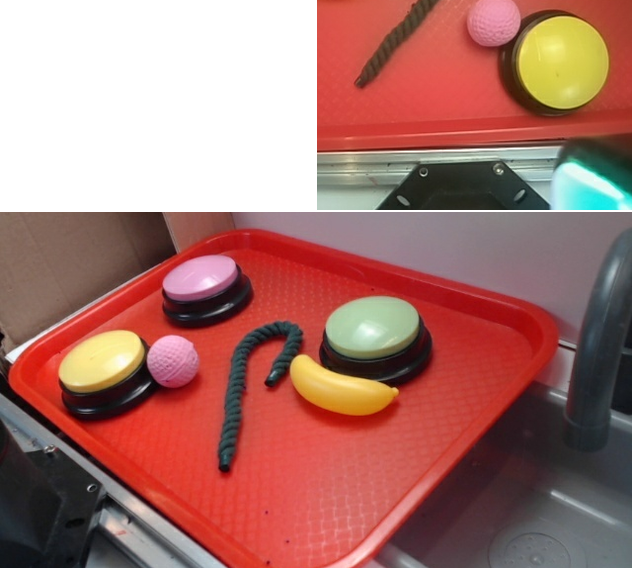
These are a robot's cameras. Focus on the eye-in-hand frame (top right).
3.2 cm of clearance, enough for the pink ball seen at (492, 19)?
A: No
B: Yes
A
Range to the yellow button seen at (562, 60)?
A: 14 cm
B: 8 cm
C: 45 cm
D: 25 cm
D
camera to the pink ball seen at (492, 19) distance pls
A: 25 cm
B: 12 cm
A
